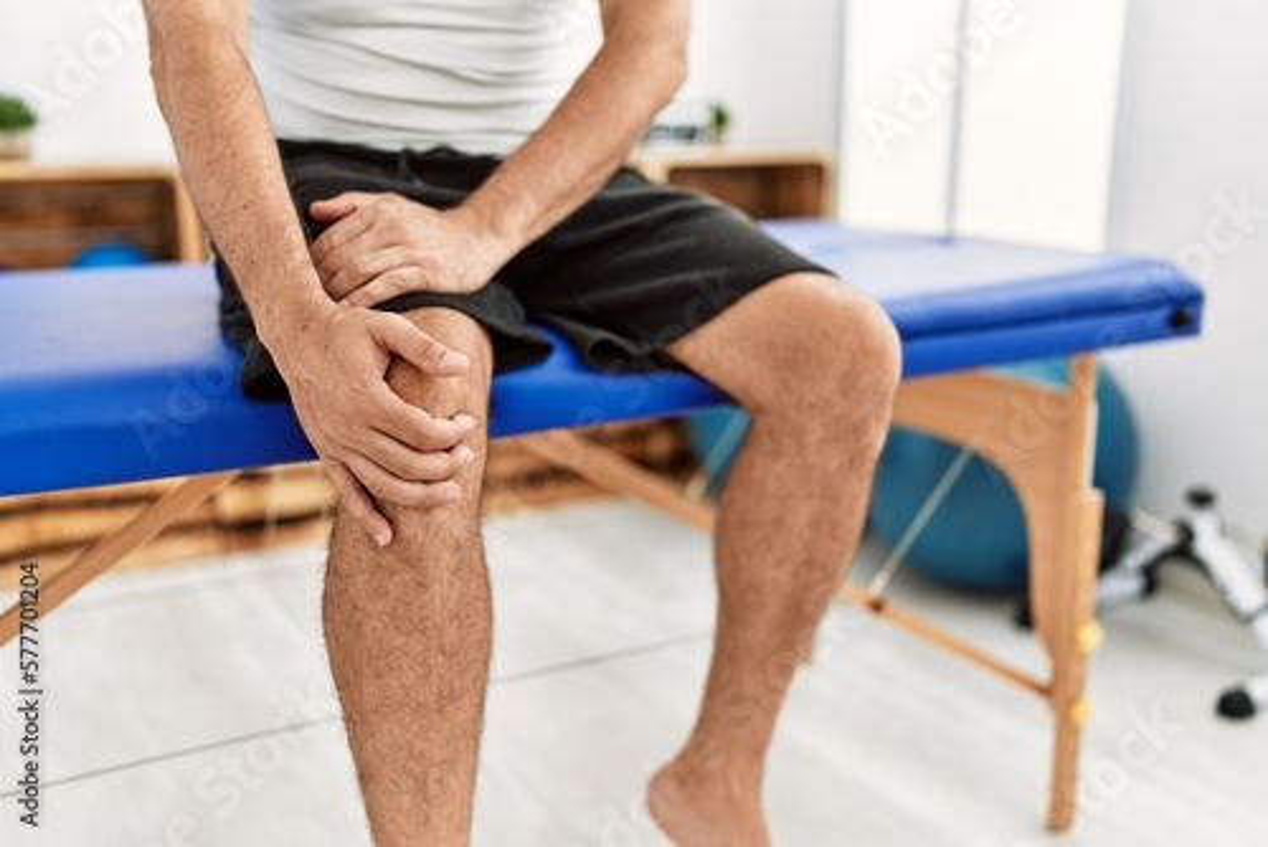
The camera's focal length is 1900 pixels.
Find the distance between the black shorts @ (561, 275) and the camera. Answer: Maybe 1801 mm.
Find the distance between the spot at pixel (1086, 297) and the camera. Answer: Maybe 1935 mm.
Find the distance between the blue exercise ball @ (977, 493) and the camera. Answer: Maybe 2610 mm.
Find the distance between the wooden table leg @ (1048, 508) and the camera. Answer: Maybe 2104 mm.
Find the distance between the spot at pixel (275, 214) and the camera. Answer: Maybe 1515 mm.
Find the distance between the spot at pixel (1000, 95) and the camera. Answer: Maybe 3022 mm.
